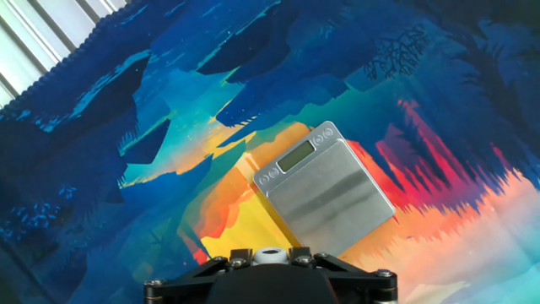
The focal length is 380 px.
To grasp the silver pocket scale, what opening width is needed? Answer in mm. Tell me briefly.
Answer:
The silver pocket scale: about 107 mm.
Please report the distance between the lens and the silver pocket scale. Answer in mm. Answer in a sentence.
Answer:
I'd estimate 419 mm.
